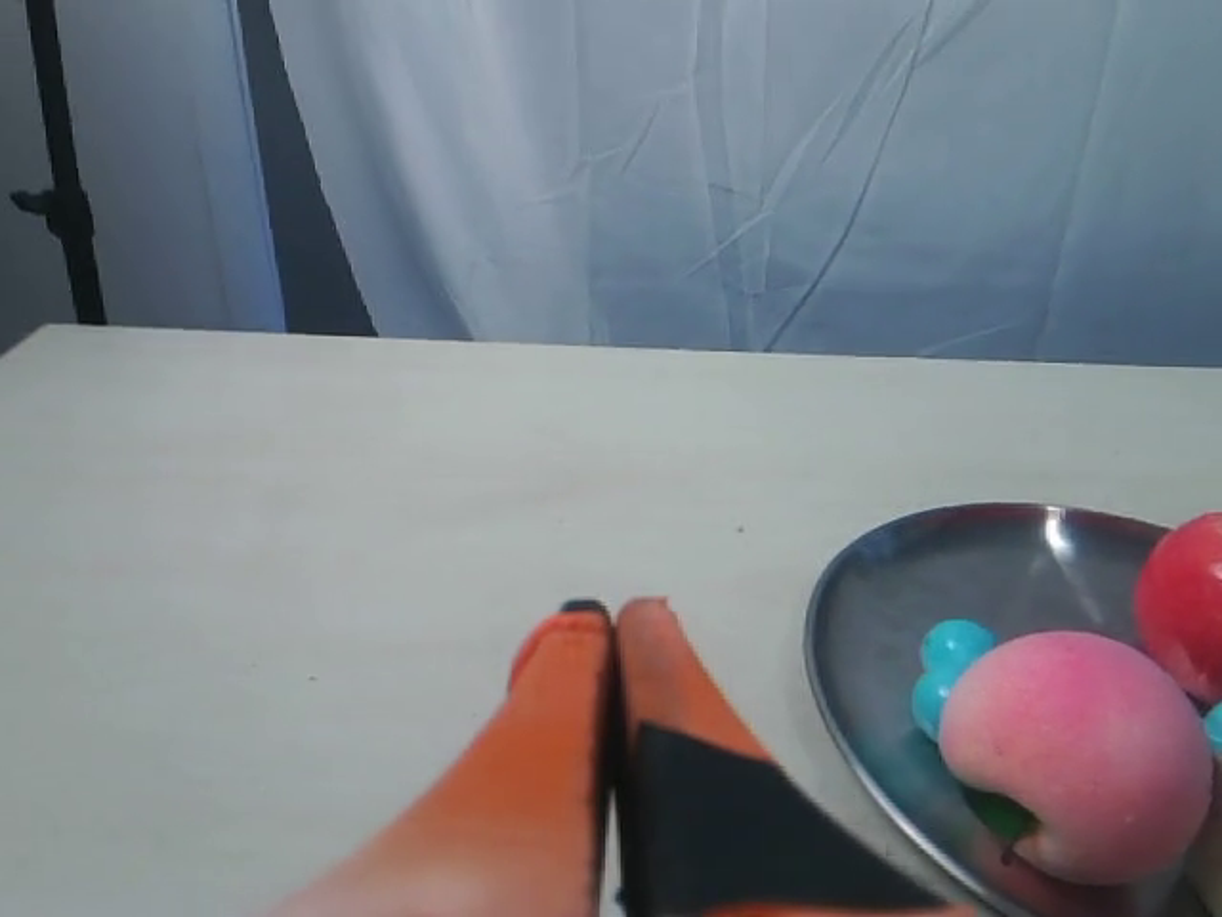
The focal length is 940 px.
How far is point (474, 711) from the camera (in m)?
0.364
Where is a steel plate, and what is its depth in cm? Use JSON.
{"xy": [858, 593], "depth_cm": 41.3}
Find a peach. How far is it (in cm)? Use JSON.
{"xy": [1074, 753], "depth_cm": 27.7}
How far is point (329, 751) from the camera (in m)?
0.345
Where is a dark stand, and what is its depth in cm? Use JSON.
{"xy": [56, 170], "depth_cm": 58.6}
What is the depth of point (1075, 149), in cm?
74.5
